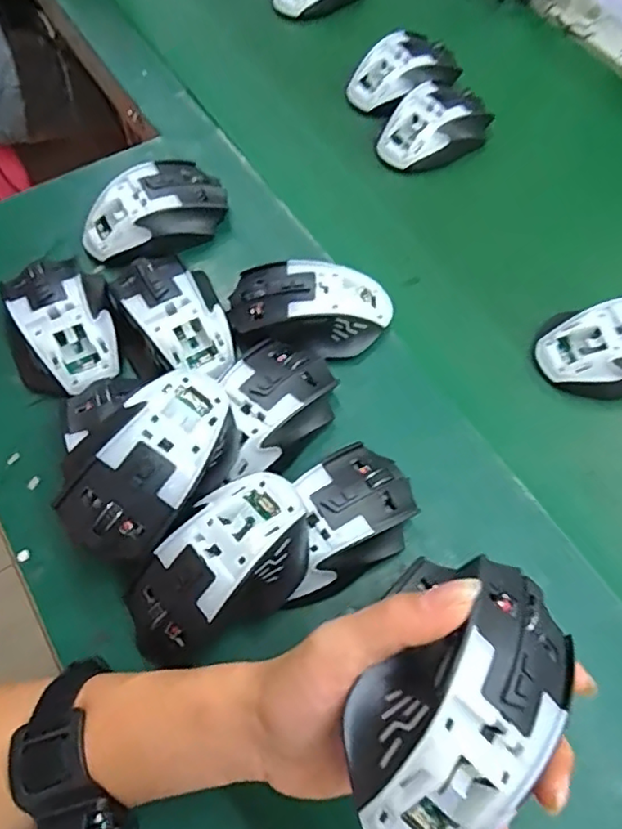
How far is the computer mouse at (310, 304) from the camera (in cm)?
42.6
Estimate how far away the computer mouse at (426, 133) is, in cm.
53.0
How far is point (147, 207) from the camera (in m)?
0.45
